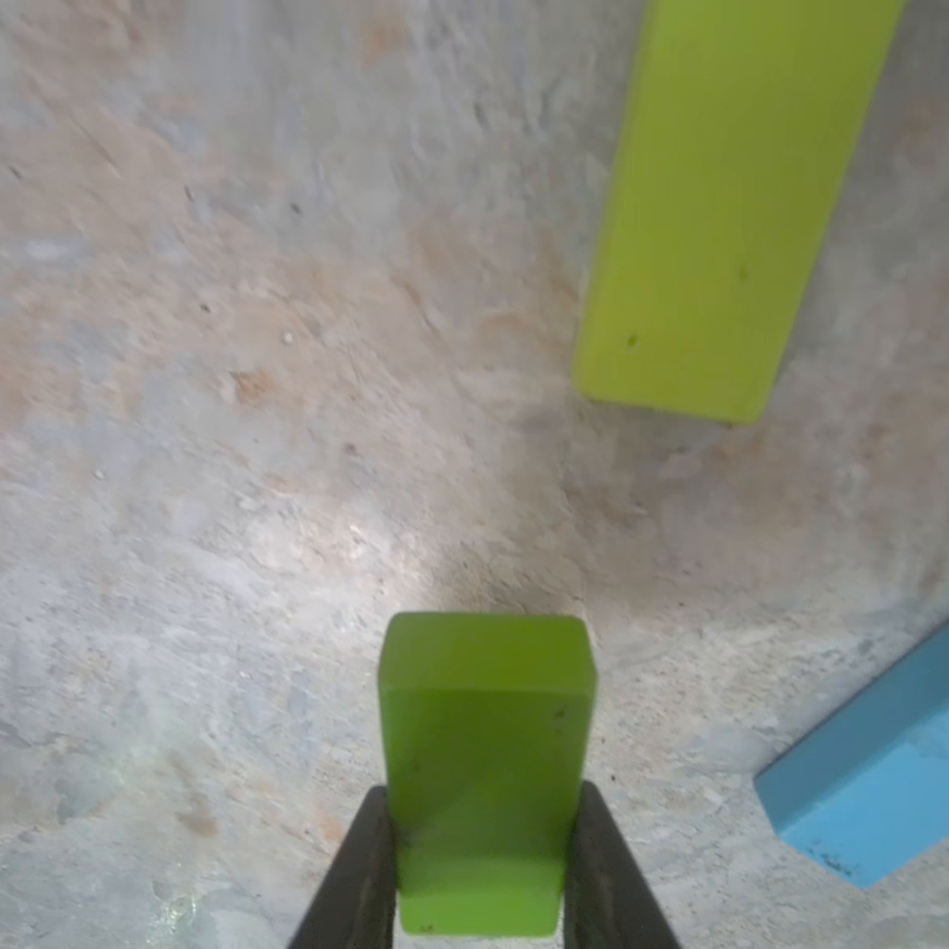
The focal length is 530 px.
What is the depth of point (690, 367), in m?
0.085
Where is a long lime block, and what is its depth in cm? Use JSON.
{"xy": [756, 77], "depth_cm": 7.2}
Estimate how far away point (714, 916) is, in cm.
15.6
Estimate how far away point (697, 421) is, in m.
0.102
